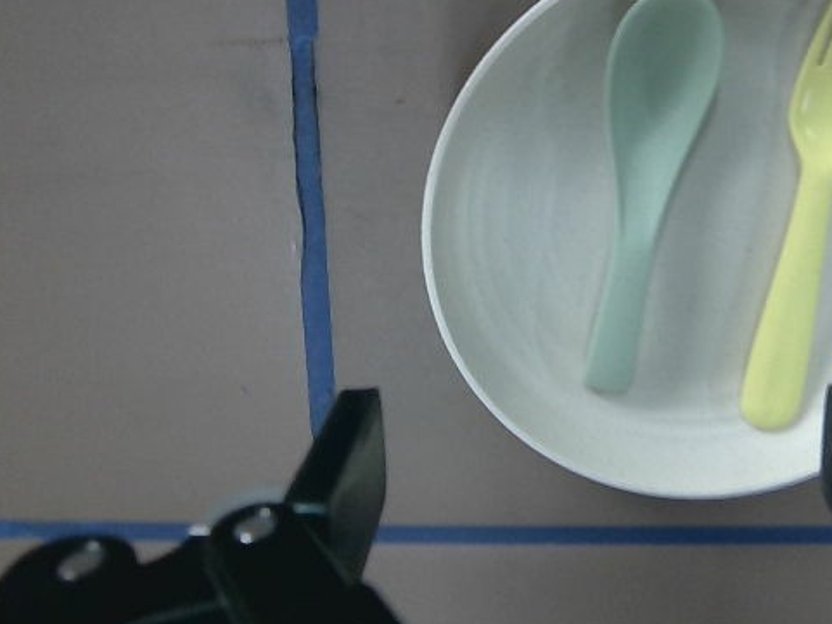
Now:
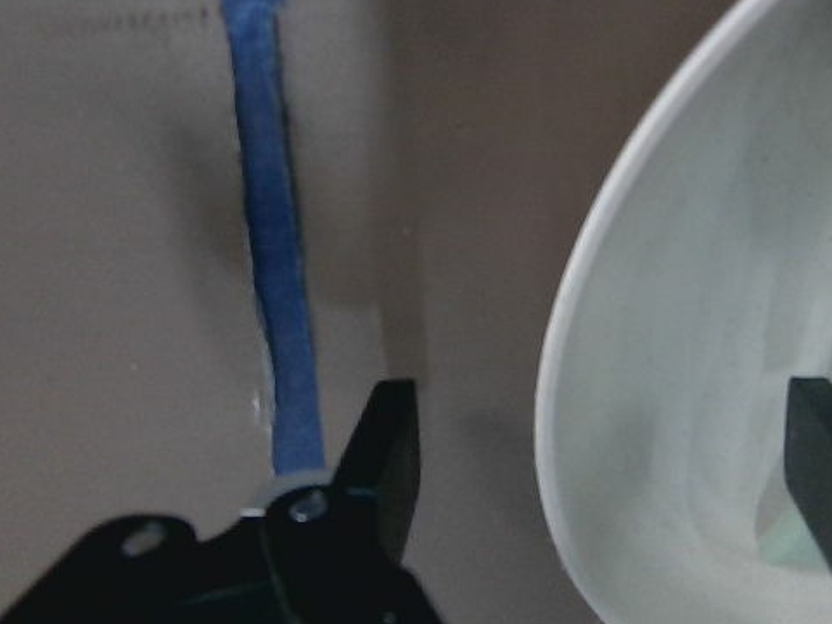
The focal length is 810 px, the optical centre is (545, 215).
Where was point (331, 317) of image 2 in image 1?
[334, 200]
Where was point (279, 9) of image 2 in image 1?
[314, 39]
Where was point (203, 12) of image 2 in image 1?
[280, 39]
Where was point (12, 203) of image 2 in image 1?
[188, 126]
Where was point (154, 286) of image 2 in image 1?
[248, 174]
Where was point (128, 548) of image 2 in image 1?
on the gripper
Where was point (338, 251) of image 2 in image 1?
[338, 163]
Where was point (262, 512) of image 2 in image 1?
on the gripper
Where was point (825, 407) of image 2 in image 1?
on the gripper
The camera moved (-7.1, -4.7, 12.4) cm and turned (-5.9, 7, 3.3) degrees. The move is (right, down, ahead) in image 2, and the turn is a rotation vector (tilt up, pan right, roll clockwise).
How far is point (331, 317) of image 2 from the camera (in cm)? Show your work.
Match in image 1: (334, 200)
Lens distortion: small
Corrected for the turn = (334, 200) rotated by (5.9, -7, -3.3) degrees = (219, 129)
Shift in y = 129 - 317 = -188 px
Pixels from centre = 129 - 215 = -86 px
Depth = (focal length × move down - pixels from centre × move ahead) / shift = (810 × (-4.7) - (-86) × 12.4) / (-188) = (-3807 - (-1066.4)) / (-188) = -2740.6 / (-188) = 14.6 cm
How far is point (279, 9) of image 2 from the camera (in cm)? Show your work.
Match in image 1: (314, 39)
Lens distortion: small
Corrected for the turn = (314, 39) rotated by (5.9, -7, -3.3) degrees = (181, -43)
Shift in x = 181 - 279 = -98 px
Pixels from centre = 181 - 545 = -364 px
Depth = (focal length × move right - pixels from centre × move ahead) / shift = (810 × (-7.1) - (-364) × 12.4) / (-98) = (-5751 - (-4513.6)) / (-98) = -1237.4 / (-98) = 12.6 cm
